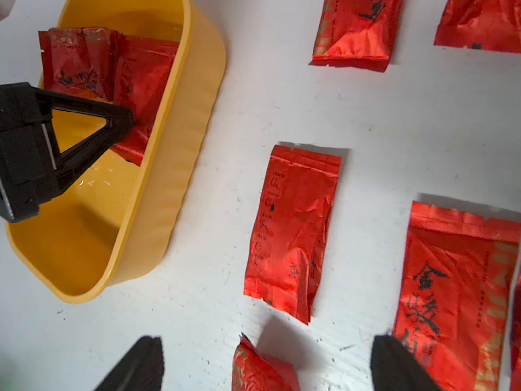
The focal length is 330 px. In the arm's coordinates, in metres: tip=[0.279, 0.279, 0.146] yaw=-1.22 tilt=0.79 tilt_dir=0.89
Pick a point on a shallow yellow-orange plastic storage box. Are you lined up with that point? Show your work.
Shallow yellow-orange plastic storage box: at (95, 238)
Where the gripper would land, going straight down: (364, 287)
Offset right in the picture ≈ -0.249 m
Offset up in the picture ≈ 0.025 m
Picture right, in the arm's axes = (cos(yaw), sin(yaw)) = (cos(-1.22), sin(-1.22)) = (0.344, -0.939)
Picture up, in the arm's axes = (-sin(yaw), cos(yaw)) = (0.939, 0.344)
Move = offset right × picture right + offset up × picture up = -0.249 × (0.344, -0.939) + 0.025 × (0.939, 0.344) = (-0.062, 0.242) m
Goal = tip + move = (0.279, 0.279) + (-0.062, 0.242) = (0.217, 0.521) m
Distance to move = √((-0.062)² + 0.242²) = 0.250 m
Lined up (within 0.02 m)? 0.250 ≥ 0.02, so no
